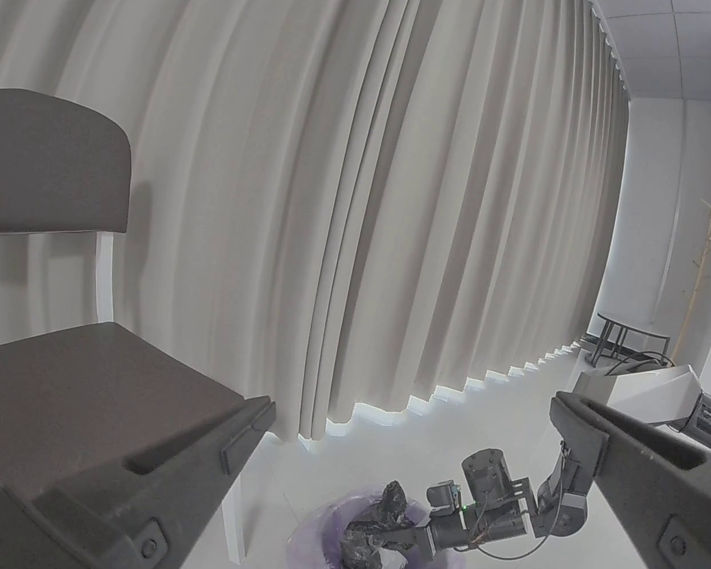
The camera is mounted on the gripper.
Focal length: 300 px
Is the gap between the camera and the surface at (590,276) smaller than 3 feet? Return a boolean.
False

which is deeper the surface at (594,211) or the surface at (212,409)
The surface at (594,211)

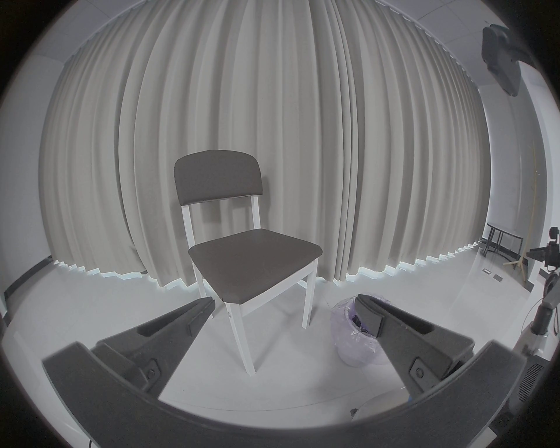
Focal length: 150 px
Is the gap between the camera and the surface at (155,179) smaller than 4 feet? Return a boolean.
True

which is deeper the surface at (409,201) or the surface at (279,103)
The surface at (409,201)

